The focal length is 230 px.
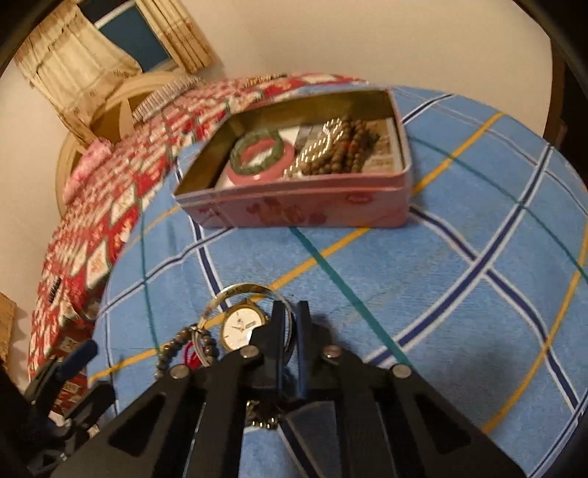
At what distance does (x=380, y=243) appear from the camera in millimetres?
142

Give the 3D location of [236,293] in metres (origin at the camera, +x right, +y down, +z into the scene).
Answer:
(-0.037, 0.031, 0.158)

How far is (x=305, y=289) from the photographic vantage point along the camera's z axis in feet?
0.47

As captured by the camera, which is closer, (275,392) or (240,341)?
(275,392)

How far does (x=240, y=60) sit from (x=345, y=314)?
2.48m

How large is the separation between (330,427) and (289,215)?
0.14 metres

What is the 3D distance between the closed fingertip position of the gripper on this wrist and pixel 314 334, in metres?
0.04

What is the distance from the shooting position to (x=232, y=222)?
190mm

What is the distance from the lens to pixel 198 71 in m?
1.49

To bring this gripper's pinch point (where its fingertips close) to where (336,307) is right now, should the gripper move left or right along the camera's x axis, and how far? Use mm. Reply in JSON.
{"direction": "right", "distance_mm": 28}

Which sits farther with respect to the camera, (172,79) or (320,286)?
(172,79)

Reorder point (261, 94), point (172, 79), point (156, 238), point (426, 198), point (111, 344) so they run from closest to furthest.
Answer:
point (426, 198)
point (111, 344)
point (156, 238)
point (261, 94)
point (172, 79)

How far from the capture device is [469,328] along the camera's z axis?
0.09 meters

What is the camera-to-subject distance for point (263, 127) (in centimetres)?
25.9

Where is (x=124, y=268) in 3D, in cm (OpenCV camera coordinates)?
(-20.4, 2.2, 22.6)

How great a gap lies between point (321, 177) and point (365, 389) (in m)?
0.11

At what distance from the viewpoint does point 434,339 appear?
97 millimetres

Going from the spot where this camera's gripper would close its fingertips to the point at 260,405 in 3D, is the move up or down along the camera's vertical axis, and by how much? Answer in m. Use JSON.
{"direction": "down", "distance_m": 0.050}

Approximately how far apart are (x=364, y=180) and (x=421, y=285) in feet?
0.23

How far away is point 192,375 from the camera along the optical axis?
6.6 centimetres

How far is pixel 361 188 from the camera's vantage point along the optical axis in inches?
4.84

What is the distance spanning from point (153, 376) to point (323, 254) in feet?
0.55

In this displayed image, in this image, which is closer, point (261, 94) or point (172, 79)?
point (261, 94)

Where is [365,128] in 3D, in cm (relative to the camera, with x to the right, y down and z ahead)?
(7.1, -11.2, 17.6)

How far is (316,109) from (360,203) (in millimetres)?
157

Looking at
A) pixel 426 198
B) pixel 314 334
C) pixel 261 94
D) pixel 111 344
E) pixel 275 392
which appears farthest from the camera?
pixel 261 94

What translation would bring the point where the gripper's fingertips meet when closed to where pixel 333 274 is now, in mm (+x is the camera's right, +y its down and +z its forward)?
(29, -21, 13)
